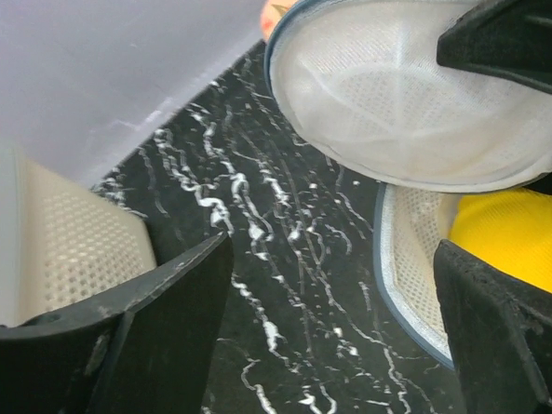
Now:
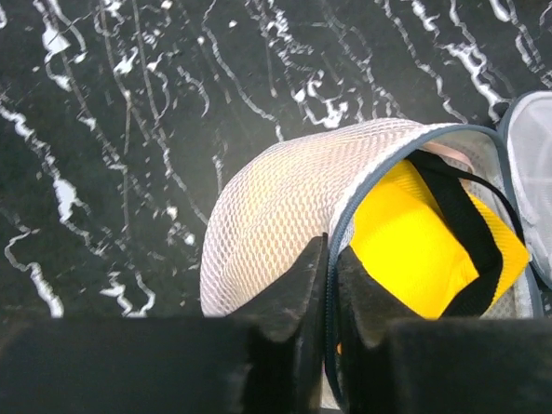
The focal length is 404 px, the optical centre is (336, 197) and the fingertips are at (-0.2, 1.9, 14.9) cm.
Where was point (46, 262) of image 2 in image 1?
[265, 383]
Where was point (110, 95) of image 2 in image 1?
[288, 256]
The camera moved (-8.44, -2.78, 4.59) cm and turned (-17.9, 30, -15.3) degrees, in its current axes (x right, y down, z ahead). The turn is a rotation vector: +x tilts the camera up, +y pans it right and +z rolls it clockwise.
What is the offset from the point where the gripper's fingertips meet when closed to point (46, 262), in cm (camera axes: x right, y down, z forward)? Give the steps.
Same point in image 1: (265, 383)
Lens distortion: small
Without the rotation = (265, 383) rotated by (17.9, -30, 15.3) degrees = (-25, 215)
Disparity in x = -25 − 46 = -71 px
Pixels from centre = -25 − 336 = -361 px
Depth = (focal length × move right − pixels from centre × move ahead) ÷ disparity = (404 × (-8.44) − (-361) × 4.59) ÷ (-71) = (-3409.76 − (-1656.99)) ÷ (-71) = -1752.77 ÷ (-71) = 24.7 cm
Right of the camera ≈ -18.1 cm
Down from the camera ≈ 4.1 cm
From the fingertips = (right, down, depth) − fingertips = (-18.1, 4.1, 24.7) − (-0.2, 1.9, 14.9) = (-17.9, 2.2, 9.8) cm
If I closed now, would that point be between the fingertips? no
